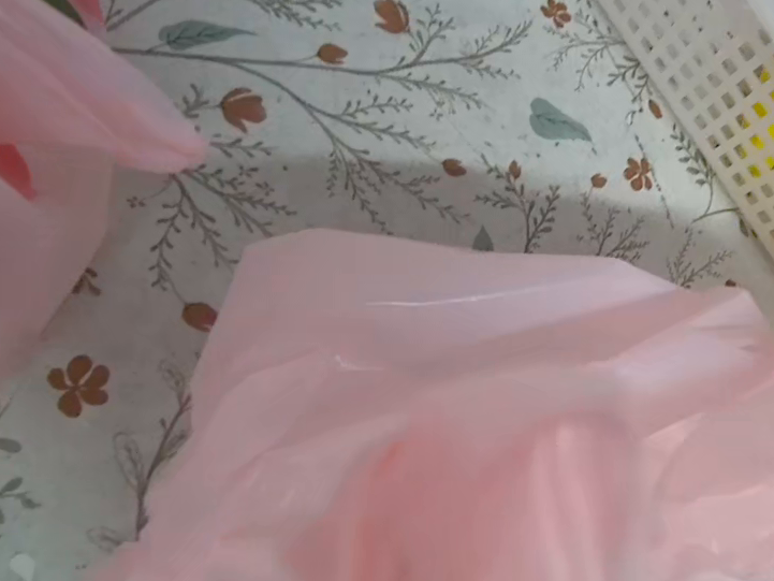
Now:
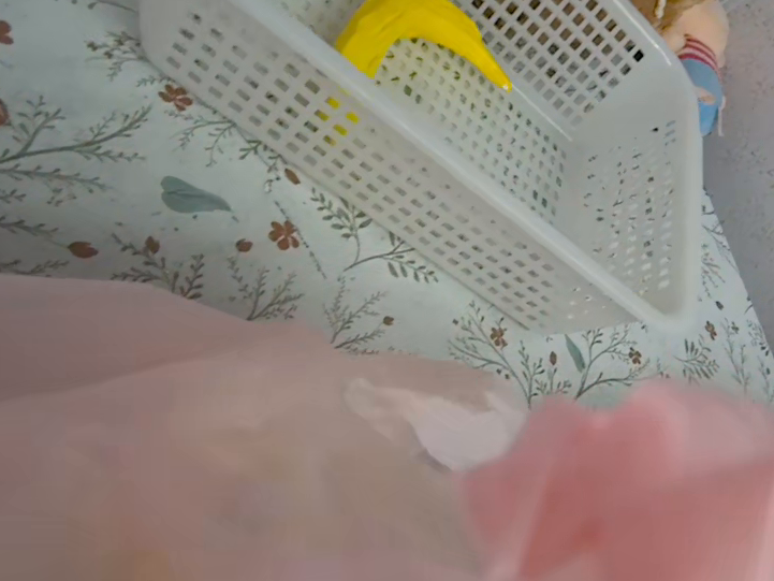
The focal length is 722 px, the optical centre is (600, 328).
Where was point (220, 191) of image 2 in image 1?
[584, 119]
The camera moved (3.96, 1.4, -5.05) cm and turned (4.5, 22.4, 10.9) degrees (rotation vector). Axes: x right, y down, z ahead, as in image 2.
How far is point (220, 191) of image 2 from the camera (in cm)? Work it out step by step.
Match in image 1: (584, 119)
Lens distortion: small, but non-square pixels can throw off triangulation
Estimated depth ≈ 36.0 cm
